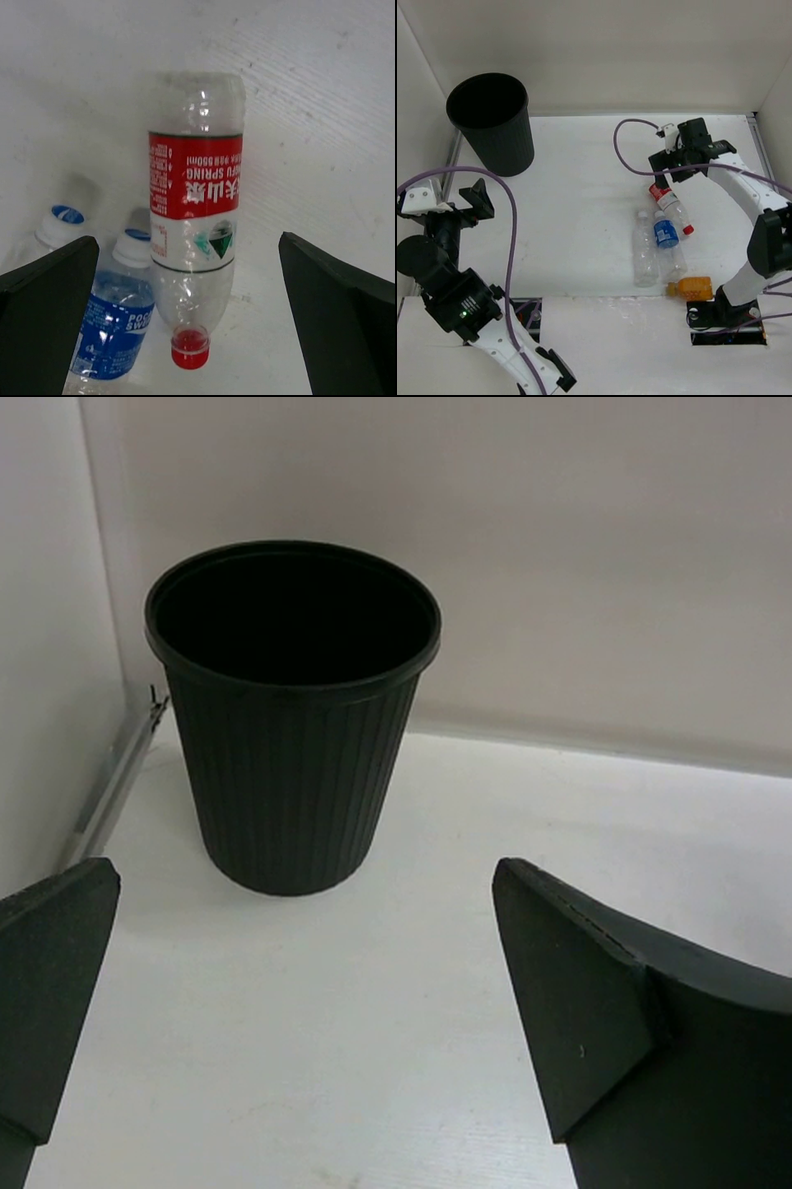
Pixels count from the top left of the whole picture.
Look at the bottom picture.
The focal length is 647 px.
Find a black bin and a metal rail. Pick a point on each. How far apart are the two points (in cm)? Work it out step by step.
Black bin: pixel (296, 711), depth: about 45.2 cm
Metal rail: pixel (113, 802), depth: about 75.3 cm
Gap in the image plane: about 24.3 cm
Depth gap = 75.3 - 45.2 = 30.1 cm
Total distance = sqrt(gap in the image plane^2 + depth gap^2) = sqrt(24.3^2 + 30.1^2) = 38.7 cm
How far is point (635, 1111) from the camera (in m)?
0.085
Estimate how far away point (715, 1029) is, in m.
0.068
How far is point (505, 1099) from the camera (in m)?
0.523
